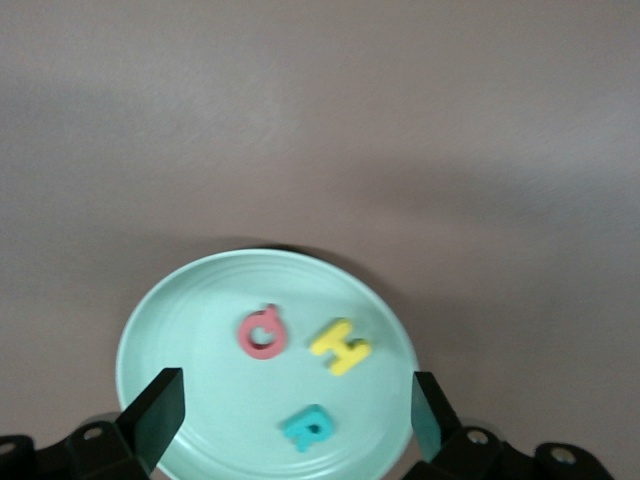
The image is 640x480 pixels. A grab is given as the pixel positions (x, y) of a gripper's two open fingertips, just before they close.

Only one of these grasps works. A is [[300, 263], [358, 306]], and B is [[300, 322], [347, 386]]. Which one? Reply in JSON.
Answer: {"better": "B", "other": "misses"}

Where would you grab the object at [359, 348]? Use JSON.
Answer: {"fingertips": [[322, 319], [360, 367]]}

